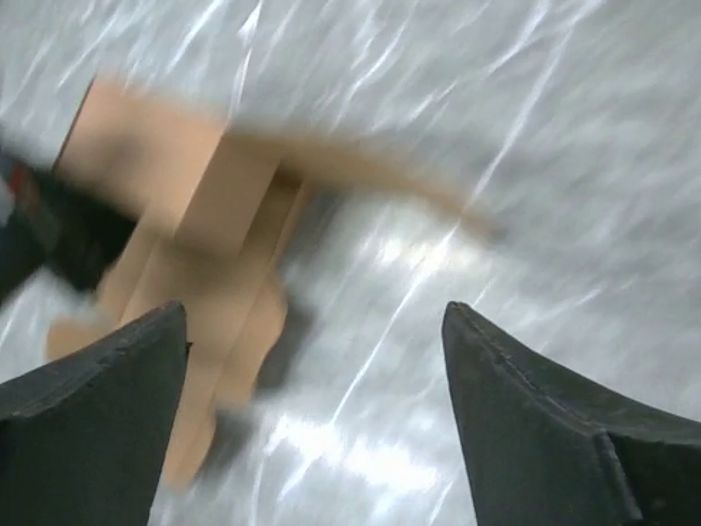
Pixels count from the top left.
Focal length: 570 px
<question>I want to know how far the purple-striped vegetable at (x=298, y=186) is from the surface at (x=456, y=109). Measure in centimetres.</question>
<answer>I'd need a view that shows the purple-striped vegetable, and this one doesn't.</answer>
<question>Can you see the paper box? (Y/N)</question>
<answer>Y</answer>
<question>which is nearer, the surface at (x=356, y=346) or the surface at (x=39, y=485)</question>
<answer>It's the surface at (x=39, y=485).</answer>
